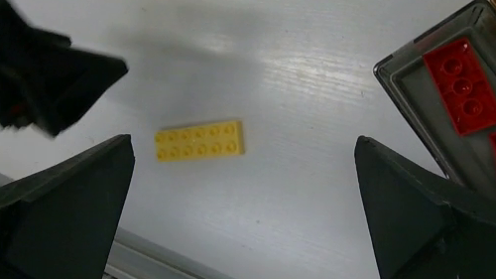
Operator: In the picture, does the red lego seen at [465, 92] sit to the left or to the right of the jaws of the gripper?
Robot: Right.
Operator: Looking at the image, is the yellow lego seen at [214, 140] to the left or to the right of the gripper's fingertips?
Robot: Left.
Operator: To get to the yellow lego seen at [214, 140], does the red lego seen at [465, 92] need to travel up or down in the frame?
Robot: Down.
